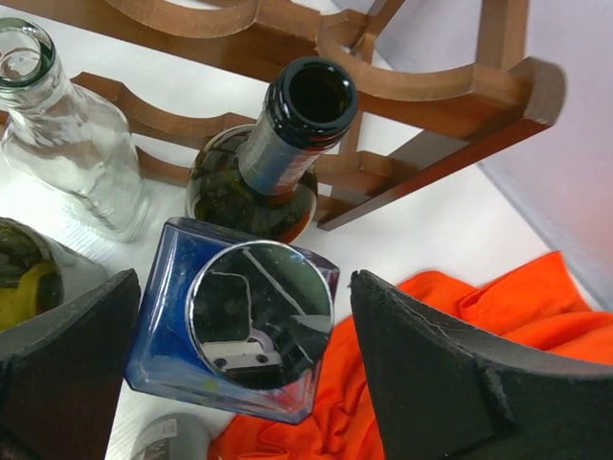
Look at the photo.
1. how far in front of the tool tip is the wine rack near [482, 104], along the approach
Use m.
It's 0.074 metres.
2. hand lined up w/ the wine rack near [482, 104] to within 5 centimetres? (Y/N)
N
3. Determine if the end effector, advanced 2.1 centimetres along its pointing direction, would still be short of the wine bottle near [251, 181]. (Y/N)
Y
